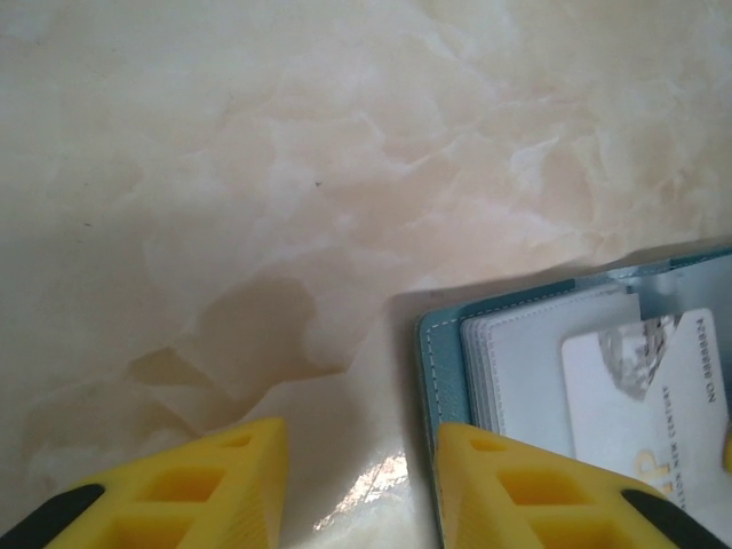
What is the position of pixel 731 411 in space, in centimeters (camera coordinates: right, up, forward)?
(11.6, -4.1, 13.8)

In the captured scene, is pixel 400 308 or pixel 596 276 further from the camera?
pixel 596 276

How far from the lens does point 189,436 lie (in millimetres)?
93

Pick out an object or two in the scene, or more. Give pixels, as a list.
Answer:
- clear sleeve (520, 378)

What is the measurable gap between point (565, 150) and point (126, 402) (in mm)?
136

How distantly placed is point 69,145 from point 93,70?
0.016 metres

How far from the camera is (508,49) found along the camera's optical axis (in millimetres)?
130

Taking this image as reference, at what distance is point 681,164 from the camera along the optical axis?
160 millimetres

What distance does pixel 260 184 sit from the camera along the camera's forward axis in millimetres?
100

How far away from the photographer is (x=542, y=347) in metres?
0.115

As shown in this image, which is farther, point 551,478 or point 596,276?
point 596,276

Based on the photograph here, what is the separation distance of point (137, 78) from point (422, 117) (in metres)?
0.067

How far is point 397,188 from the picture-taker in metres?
0.114

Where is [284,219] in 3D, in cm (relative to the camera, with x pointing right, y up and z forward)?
(-1.7, 1.3, 10.2)

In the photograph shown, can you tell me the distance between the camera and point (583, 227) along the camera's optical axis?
140mm

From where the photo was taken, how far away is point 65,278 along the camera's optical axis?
0.085m

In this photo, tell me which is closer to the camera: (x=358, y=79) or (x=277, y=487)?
(x=277, y=487)

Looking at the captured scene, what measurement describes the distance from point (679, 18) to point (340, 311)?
0.552 feet
